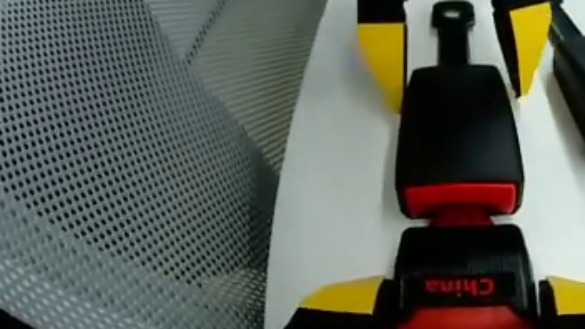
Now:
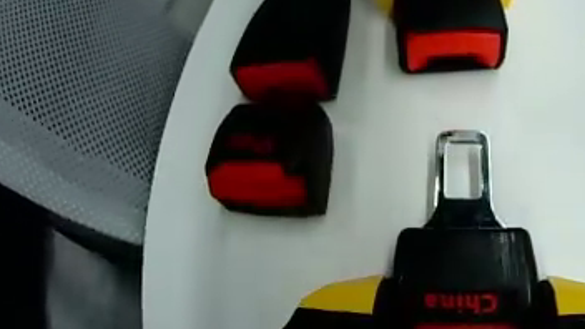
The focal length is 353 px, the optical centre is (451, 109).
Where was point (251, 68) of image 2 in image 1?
[421, 182]
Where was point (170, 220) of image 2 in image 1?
out of view
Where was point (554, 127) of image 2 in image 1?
out of view
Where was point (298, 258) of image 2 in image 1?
out of view
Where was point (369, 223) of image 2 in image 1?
out of view
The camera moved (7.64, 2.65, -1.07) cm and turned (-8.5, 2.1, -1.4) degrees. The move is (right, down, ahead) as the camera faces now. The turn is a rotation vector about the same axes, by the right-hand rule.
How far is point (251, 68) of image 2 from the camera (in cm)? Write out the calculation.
In image 1: (421, 182)
Lens distortion: too large to triangulate
Depth by eye ≈ 14.5 cm
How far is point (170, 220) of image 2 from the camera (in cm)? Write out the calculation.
In image 1: out of view, so can't triangulate
Depth by eye ≈ 13.7 cm
